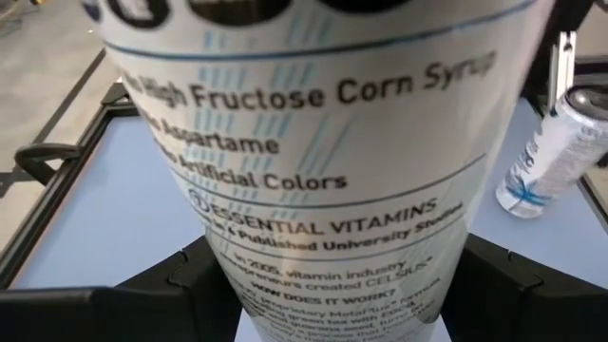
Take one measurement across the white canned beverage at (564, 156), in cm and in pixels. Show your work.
True size ≈ 6.0 cm
Edges: (535, 133), (584, 171)
Size in pixels = sqrt((584 - 535)^2 + (171 - 133)^2) = 62 px
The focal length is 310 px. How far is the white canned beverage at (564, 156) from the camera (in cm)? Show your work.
Depth = focal length * true size / size in pixels = 310 * 6.0 / 62 = 30.0 cm
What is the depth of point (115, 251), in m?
0.414
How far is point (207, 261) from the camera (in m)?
0.070
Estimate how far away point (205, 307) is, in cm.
6.5
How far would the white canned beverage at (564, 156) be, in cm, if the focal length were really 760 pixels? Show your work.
Depth = focal length * true size / size in pixels = 760 * 6.0 / 62 = 73.5 cm
